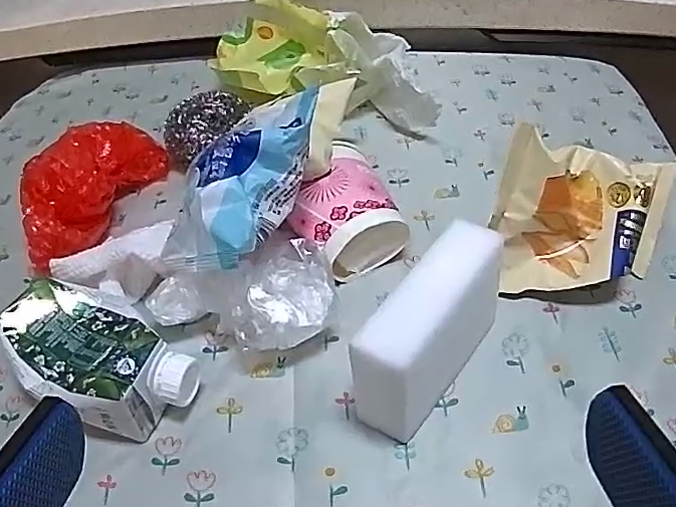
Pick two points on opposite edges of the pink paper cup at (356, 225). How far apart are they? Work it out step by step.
Actual size ≈ 7.0 cm
Edges: (316, 180), (389, 261)
Size in pixels = √((389 − 316)² + (261 − 180)²) = 109 px
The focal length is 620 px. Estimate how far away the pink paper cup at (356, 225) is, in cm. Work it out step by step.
Depth = focal length × actual size ÷ size in pixels = 620 × 7.0 ÷ 109 = 39.8 cm
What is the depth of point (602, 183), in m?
0.361
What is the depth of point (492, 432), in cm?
29.9
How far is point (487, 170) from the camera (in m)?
0.468
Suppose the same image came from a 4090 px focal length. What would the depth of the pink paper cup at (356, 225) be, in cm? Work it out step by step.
Depth = focal length × actual size ÷ size in pixels = 4090 × 7.0 ÷ 109 = 262.7 cm
